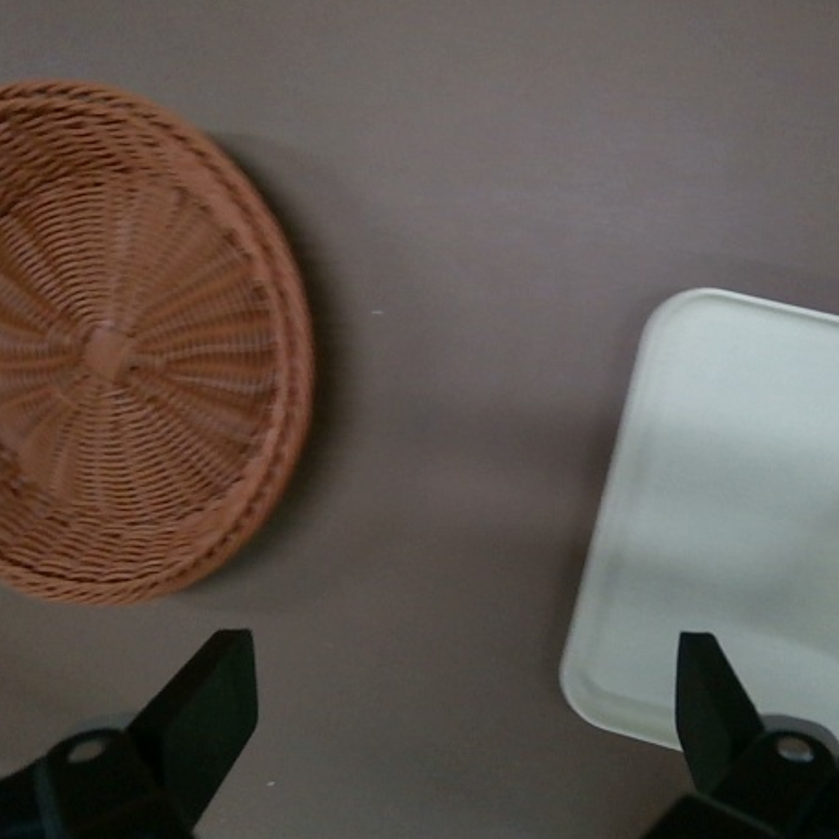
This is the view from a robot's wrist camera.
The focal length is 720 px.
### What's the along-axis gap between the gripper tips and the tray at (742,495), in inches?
9.2 inches

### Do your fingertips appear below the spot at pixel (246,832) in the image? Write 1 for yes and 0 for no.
0

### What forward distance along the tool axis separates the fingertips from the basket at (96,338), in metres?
0.285 metres

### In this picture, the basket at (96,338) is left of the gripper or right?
Left

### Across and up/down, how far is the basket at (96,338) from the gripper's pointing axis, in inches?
Left 9.8 inches, up 2.0 inches

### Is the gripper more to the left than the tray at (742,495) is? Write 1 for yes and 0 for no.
1

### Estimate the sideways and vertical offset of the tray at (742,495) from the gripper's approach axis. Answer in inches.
Right 5.3 inches, down 1.3 inches

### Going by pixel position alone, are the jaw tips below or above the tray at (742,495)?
Below

